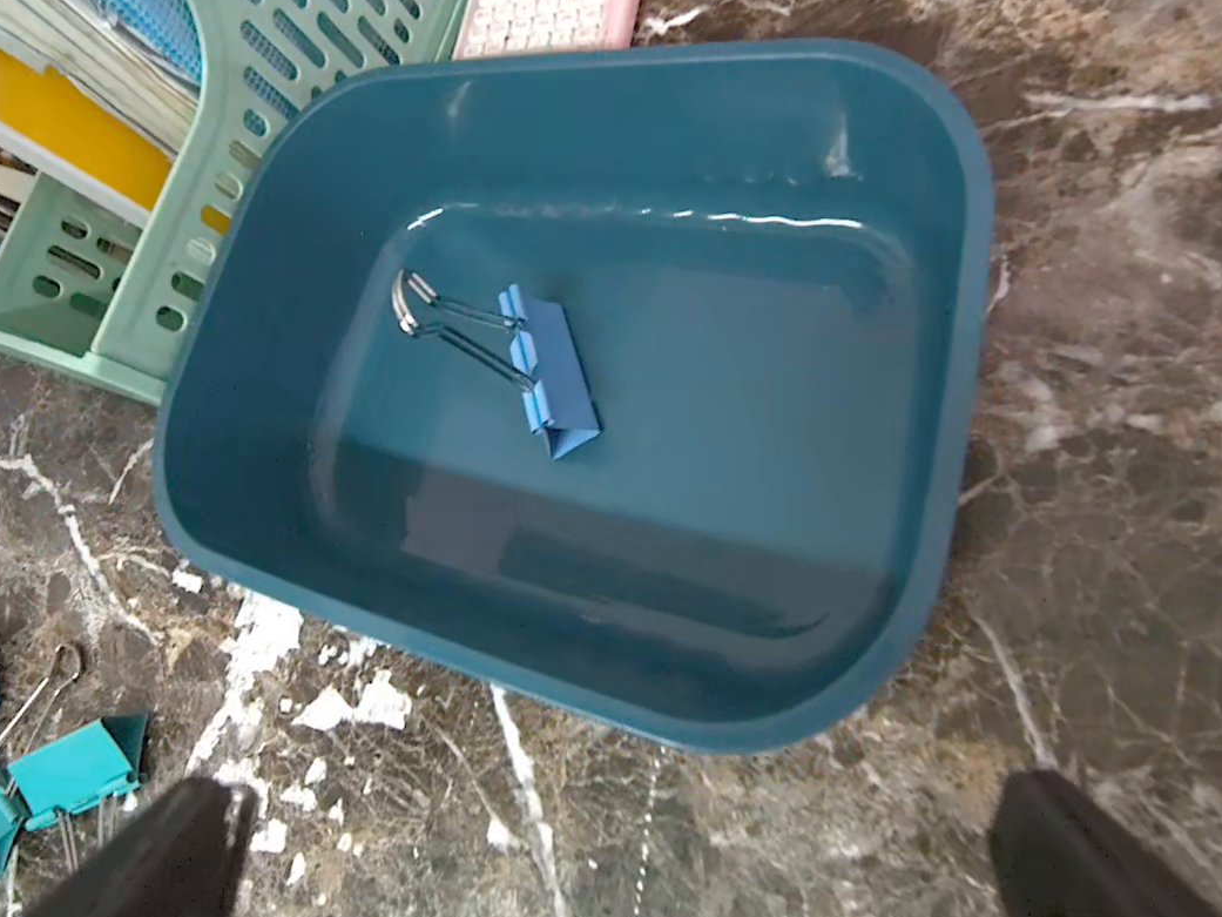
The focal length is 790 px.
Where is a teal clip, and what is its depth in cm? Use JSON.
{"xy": [78, 769], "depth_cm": 30.1}
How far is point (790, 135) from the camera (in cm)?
23.5
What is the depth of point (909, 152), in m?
0.213
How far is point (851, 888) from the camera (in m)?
0.200
